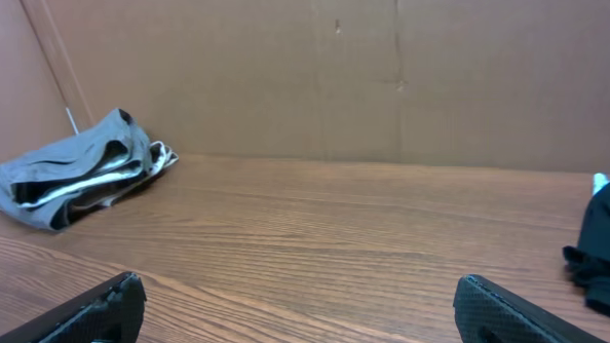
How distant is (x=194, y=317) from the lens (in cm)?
34.1

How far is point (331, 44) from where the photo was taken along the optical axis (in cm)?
59.2

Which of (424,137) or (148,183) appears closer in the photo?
(424,137)

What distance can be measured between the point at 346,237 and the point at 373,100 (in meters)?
0.285

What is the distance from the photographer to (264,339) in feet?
1.016

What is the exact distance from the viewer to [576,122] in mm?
514

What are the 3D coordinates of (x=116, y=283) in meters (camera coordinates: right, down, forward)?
(-0.047, 0.028, 0.081)

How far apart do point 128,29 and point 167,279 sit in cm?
60.2

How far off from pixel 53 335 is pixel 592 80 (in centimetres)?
65.1

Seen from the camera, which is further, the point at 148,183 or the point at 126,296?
the point at 148,183

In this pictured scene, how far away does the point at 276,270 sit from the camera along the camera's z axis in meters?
0.394

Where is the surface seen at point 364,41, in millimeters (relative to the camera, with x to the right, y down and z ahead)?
(101, -224, 572)

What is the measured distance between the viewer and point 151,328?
335mm

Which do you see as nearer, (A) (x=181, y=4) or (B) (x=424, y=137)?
(B) (x=424, y=137)

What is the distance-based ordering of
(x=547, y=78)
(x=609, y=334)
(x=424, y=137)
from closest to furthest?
(x=609, y=334)
(x=547, y=78)
(x=424, y=137)

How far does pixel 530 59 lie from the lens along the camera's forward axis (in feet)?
1.643

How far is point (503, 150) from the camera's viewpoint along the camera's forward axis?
0.567 meters

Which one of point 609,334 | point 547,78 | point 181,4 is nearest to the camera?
point 609,334

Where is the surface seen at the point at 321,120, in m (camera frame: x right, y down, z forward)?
(0.033, -0.101, 0.660)

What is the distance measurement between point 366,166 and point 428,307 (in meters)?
0.341

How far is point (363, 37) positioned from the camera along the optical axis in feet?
1.870

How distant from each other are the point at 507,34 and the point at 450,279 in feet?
1.252

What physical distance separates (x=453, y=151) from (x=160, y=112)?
658 mm
